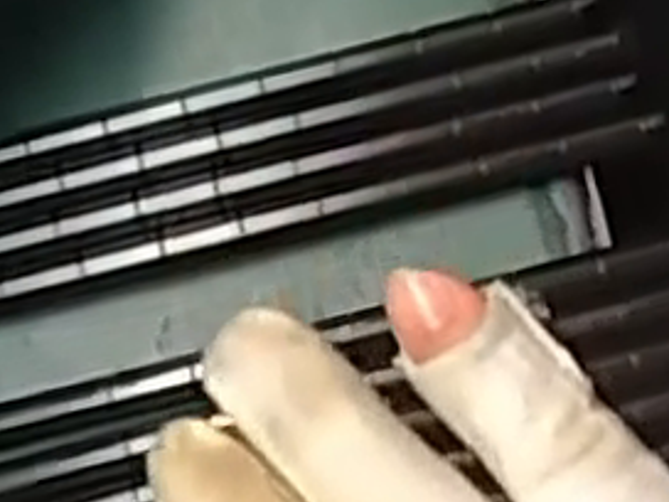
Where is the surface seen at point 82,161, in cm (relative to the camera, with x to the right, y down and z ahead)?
(-4.3, -1.6, 29.3)

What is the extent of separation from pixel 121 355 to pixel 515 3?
0.300ft

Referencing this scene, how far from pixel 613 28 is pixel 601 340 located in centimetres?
5.4

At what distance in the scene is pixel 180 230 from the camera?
287 mm

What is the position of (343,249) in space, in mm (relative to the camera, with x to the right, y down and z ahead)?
(2, 0, 292)

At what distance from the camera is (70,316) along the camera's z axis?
294mm

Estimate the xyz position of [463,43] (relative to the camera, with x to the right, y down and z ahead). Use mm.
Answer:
(22, -36, 289)

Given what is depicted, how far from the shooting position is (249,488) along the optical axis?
263mm

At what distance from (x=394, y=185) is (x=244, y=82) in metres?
0.032

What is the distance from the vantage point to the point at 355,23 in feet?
0.981

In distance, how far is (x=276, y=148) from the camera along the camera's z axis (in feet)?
0.946

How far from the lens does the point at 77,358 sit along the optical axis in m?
0.291

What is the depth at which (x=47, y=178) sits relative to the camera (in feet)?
0.959

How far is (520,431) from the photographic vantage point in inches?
10.12

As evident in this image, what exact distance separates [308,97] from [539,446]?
0.245 feet

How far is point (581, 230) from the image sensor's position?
11.28 inches

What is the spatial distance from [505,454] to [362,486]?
2.2cm
